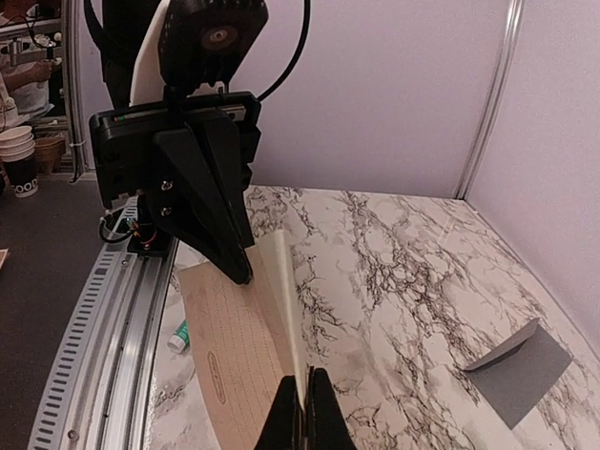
the spot at pixel <357, 175> camera distance (cm) = 81.6
the spot at pixel <204, 319> camera range (cm) = 17.7
measured depth of the spot at pixel <423, 440> (cm) = 28.9
the spot at pixel <342, 125> distance to camera (cm) = 73.7
further back: the spot at pixel <505, 299> or the spot at pixel <528, 162> = spot at pixel <528, 162>
the spot at pixel <95, 122> depth from viewpoint (cm) = 13.6
direct distance the spot at pixel <357, 175>–the spot at pixel <204, 319> (cm) = 69.3
